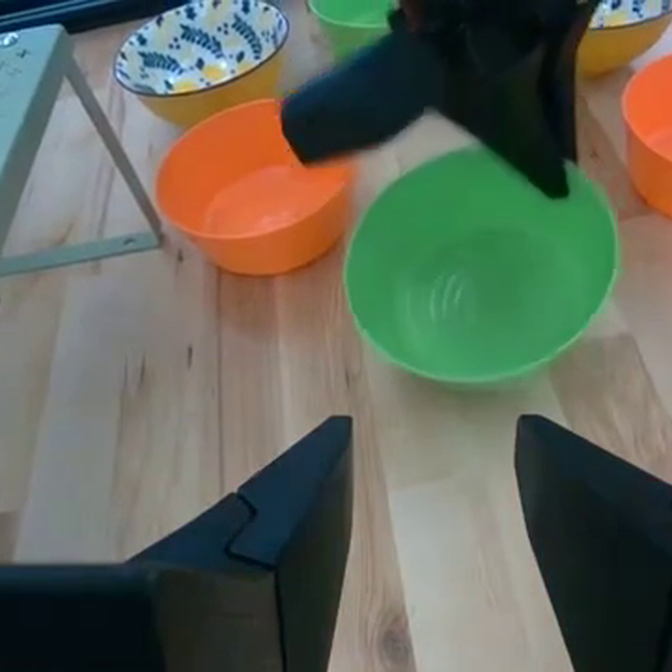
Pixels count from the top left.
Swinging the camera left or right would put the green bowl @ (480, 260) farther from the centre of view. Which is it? left
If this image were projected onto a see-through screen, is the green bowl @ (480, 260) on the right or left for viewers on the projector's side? right
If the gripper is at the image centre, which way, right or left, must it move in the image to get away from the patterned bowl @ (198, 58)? right
